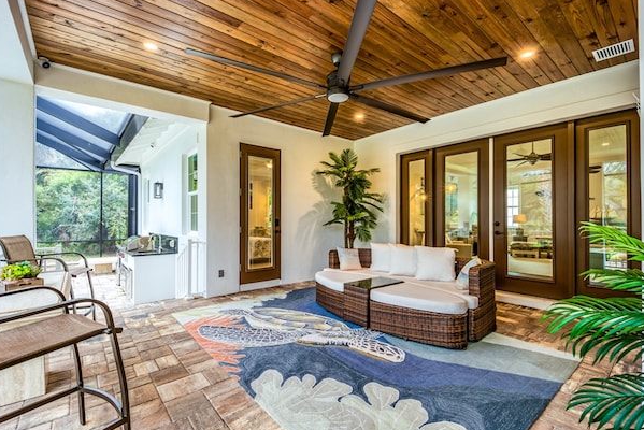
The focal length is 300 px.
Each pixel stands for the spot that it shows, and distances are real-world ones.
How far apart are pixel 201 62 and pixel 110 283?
4833 mm

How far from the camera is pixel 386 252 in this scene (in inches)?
174

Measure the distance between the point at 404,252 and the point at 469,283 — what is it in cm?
121

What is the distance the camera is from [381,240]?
5986 millimetres

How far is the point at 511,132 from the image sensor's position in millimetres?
4486

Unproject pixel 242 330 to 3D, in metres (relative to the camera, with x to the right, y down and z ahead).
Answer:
(-0.84, 1.22, 3.14)

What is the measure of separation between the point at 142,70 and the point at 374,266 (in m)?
3.87

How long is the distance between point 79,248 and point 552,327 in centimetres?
972

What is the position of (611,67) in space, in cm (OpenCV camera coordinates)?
(326, -167, 352)

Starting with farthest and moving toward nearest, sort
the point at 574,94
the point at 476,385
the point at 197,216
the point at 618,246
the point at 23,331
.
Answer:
the point at 197,216
the point at 574,94
the point at 476,385
the point at 23,331
the point at 618,246

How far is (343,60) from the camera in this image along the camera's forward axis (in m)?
2.46

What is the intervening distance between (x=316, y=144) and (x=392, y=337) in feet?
13.0

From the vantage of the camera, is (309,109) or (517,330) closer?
(517,330)

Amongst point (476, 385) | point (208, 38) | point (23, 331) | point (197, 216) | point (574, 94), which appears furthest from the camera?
point (197, 216)

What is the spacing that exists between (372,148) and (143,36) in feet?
14.3

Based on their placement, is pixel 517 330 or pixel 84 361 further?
pixel 517 330

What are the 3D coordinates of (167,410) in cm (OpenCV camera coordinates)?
(-98, 123, 185)

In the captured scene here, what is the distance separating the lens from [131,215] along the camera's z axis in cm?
842

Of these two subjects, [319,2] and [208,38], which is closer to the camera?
[319,2]

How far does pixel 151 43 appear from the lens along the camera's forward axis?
2.85 m

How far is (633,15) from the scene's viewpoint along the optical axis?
102 inches

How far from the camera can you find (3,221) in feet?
9.56

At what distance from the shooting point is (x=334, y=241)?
6245 millimetres
